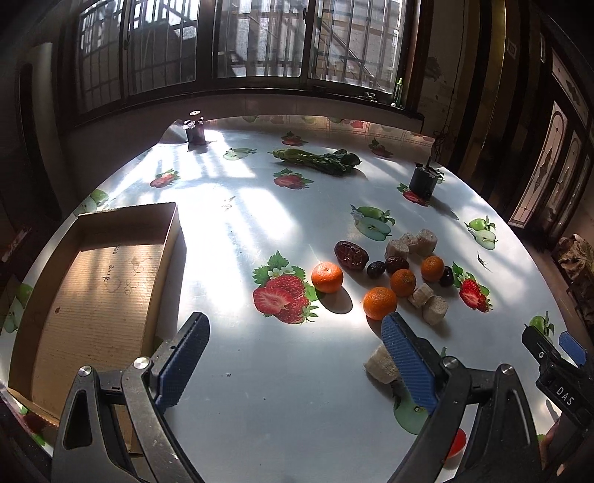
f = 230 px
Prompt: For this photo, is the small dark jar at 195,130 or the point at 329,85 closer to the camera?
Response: small dark jar at 195,130

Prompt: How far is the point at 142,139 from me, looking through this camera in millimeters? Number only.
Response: 1144

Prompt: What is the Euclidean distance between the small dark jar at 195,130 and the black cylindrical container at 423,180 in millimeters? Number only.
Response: 617

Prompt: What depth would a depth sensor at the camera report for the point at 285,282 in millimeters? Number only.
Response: 247

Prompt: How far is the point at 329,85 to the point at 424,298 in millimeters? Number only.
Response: 1366

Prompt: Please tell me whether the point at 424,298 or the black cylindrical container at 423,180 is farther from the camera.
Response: black cylindrical container at 423,180

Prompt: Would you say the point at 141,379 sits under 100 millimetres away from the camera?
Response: Yes.

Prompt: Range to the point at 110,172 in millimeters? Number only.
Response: 1248

